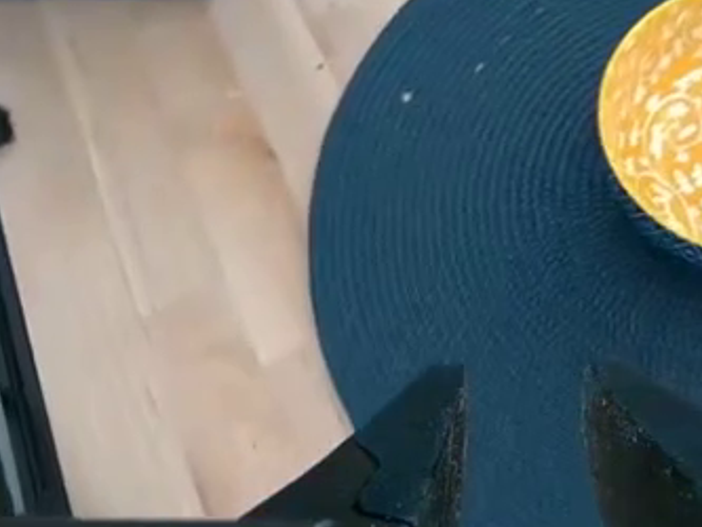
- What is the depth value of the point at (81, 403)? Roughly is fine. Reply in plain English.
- About 35 cm from the camera.
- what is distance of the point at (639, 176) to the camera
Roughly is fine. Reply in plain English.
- The depth is 27 cm.
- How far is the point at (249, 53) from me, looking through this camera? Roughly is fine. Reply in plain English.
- 39 cm or so.
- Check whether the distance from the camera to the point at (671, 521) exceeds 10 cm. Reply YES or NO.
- NO
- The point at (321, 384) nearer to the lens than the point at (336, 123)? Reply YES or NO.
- YES
